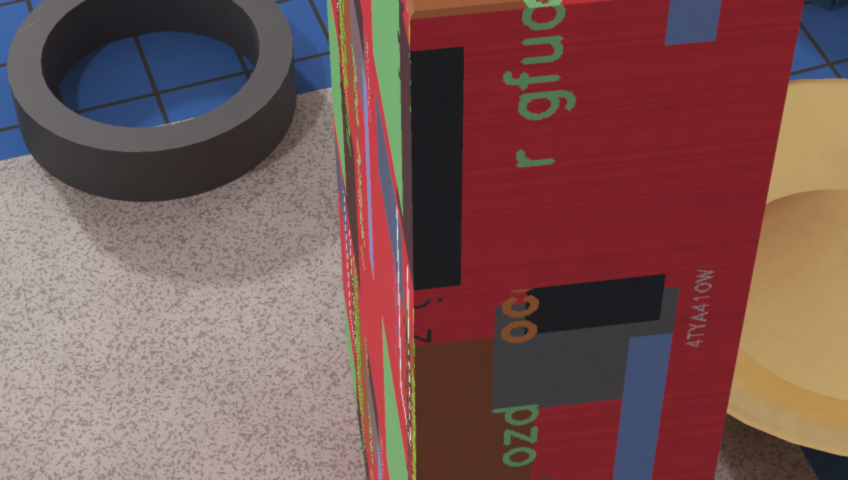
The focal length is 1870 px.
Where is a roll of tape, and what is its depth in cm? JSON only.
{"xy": [159, 150], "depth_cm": 62.0}
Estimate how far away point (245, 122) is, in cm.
63.0
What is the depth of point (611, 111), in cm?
29.0
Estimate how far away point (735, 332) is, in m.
0.335
